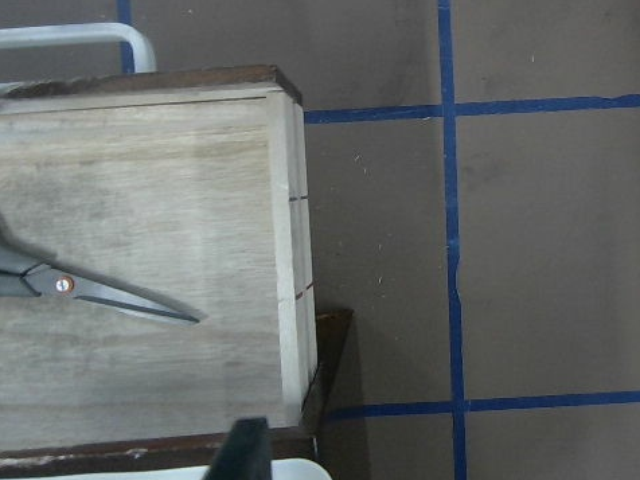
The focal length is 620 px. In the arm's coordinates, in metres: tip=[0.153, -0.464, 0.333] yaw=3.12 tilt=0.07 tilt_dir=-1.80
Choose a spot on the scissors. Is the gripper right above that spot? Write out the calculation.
Scissors: pixel (7, 269)
Where the gripper would land: (422, 260)
Gap right in the image: about -0.244 m
Gap up in the image: about 0.017 m
Image right, in the arm's axes = (cos(yaw), sin(yaw)) = (cos(3.12), sin(3.12)) = (-1.000, 0.022)
Image up, in the arm's axes = (-sin(yaw), cos(yaw)) = (-0.022, -1.000)
Move = gap right * image right + gap up * image up = -0.244 * (-1.000, 0.022) + 0.017 * (-0.022, -1.000) = (0.244, -0.022) m
New position = tip + move = (0.153, -0.464) + (0.244, -0.022) = (0.397, -0.486) m
Length of the move = sqrt(0.244^2 + (-0.022)^2) = 0.245 m
Lined up (within 0.02 m)? 0.245 >= 0.02, so no
